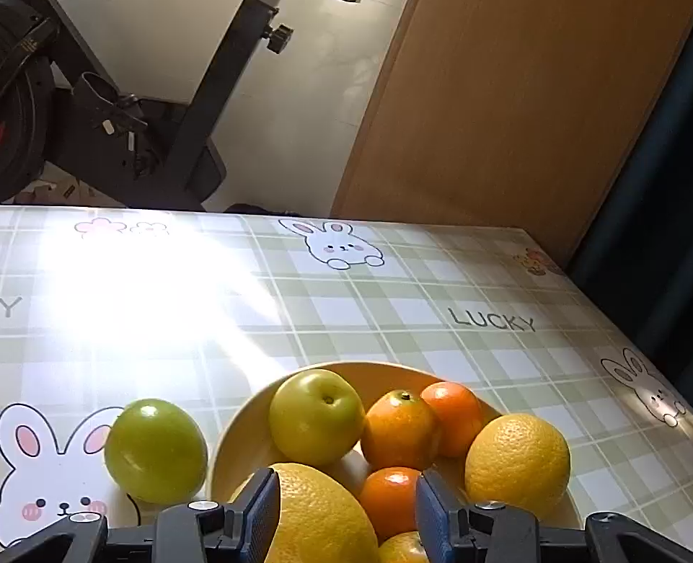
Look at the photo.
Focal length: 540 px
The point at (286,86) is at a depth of 1265 mm.
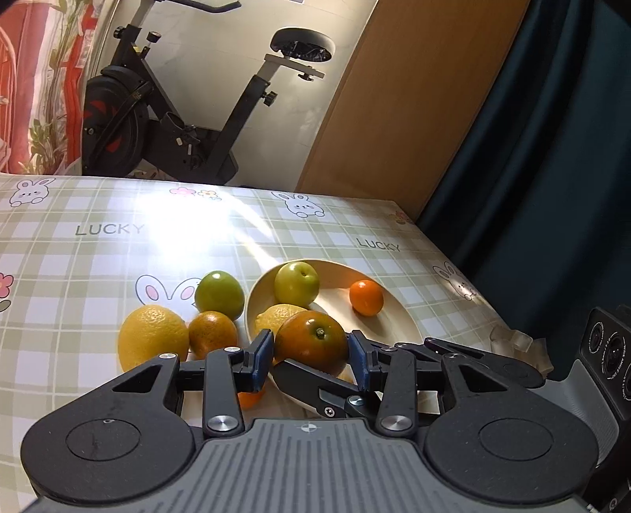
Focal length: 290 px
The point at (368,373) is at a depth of 103 mm.
